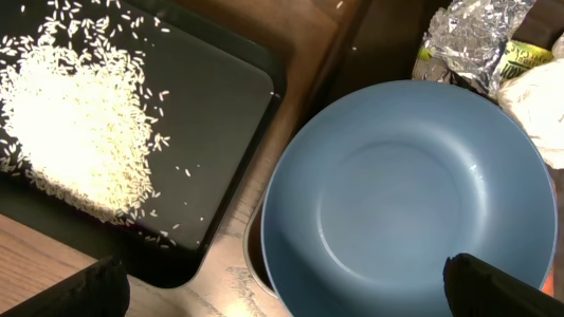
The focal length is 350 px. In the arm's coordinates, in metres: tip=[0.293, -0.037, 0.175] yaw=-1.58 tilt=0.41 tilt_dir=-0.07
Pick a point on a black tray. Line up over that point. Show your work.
Black tray: at (221, 74)
Going straight down, the gripper lands at: (277, 192)
Error right in the picture ≈ -0.046 m
Error up in the picture ≈ 0.088 m
Picture right, in the arm's axes = (cos(yaw), sin(yaw)) = (cos(-1.58), sin(-1.58)) = (-0.009, -1.000)
Picture up, in the arm's axes = (-sin(yaw), cos(yaw)) = (1.000, -0.009)
Move = error right × picture right + error up × picture up = -0.046 × (-0.009, -1.000) + 0.088 × (1.000, -0.009) = (0.088, 0.045) m
Goal = tip + move = (0.293, -0.037) + (0.088, 0.045) = (0.381, 0.008) m
Distance to move = √(0.088² + 0.045²) = 0.099 m
Lined up already (within 0.02 m)? 0.099 ≥ 0.02, so no
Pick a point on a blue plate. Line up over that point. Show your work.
Blue plate: at (412, 184)
Going straight down, the gripper lands at: (277, 192)
Error right in the picture ≈ 0.108 m
Error up in the picture ≈ 0.002 m
Picture right, in the arm's axes = (cos(yaw), sin(yaw)) = (cos(-1.58), sin(-1.58)) = (-0.009, -1.000)
Picture up, in the arm's axes = (-sin(yaw), cos(yaw)) = (1.000, -0.009)
Move = error right × picture right + error up × picture up = 0.108 × (-0.009, -1.000) + 0.002 × (1.000, -0.009) = (0.001, -0.108) m
Goal = tip + move = (0.293, -0.037) + (0.001, -0.108) = (0.294, -0.145) m
Distance to move = √(0.001² + (-0.108)²) = 0.108 m
Lined up already (within 0.02 m)? 0.108 ≥ 0.02, so no
